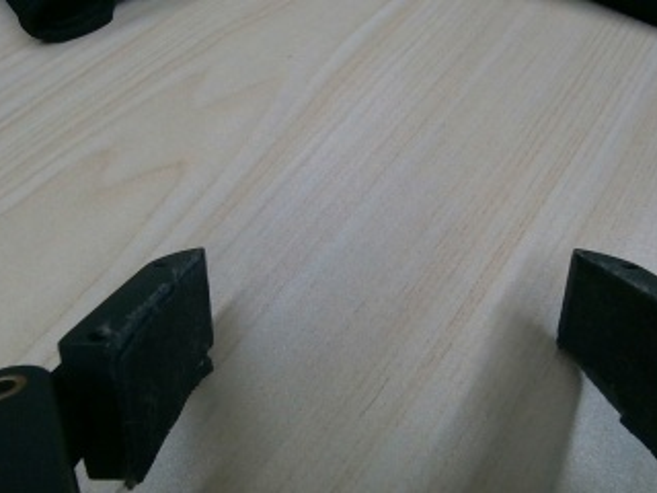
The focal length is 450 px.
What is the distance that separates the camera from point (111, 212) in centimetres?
12.4

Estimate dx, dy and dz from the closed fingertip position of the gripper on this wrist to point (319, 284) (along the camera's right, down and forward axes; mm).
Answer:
(-17, 2, -1)

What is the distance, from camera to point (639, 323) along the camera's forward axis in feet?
0.232

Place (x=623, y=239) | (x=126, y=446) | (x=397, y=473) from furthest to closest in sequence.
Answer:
(x=623, y=239), (x=397, y=473), (x=126, y=446)

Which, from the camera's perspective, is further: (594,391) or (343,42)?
(343,42)

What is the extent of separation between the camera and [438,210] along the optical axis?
0.397 feet

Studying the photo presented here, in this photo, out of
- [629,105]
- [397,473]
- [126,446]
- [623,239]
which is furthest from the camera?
[629,105]

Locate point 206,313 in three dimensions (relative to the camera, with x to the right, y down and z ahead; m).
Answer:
(-0.024, 0.013, 0.088)

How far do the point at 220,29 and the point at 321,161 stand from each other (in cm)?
6.8

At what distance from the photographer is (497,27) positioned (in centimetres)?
15.5

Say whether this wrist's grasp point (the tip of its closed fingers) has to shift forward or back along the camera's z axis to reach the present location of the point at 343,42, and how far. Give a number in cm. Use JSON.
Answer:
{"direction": "forward", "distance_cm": 4.0}

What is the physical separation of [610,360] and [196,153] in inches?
4.54

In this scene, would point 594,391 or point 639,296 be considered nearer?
point 639,296

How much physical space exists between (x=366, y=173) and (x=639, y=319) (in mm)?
77

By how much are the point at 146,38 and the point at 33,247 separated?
82 millimetres

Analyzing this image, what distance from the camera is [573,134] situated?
13.1 cm

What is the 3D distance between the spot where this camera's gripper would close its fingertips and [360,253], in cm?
0.9

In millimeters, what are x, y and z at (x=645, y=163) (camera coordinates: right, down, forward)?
(93, -24, 126)

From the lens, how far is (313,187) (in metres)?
0.125

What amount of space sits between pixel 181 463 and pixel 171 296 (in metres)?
0.043

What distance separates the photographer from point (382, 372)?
4.01 inches

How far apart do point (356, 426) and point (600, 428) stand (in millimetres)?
54

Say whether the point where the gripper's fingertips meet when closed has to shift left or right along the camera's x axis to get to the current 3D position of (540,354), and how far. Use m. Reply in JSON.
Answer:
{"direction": "right", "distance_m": 0.035}

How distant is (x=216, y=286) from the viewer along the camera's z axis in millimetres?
113

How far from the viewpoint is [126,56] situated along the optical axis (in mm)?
152

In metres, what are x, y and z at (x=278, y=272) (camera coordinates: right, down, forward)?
(-0.013, 0.007, 0.114)

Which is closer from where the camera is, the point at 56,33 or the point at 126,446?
the point at 126,446
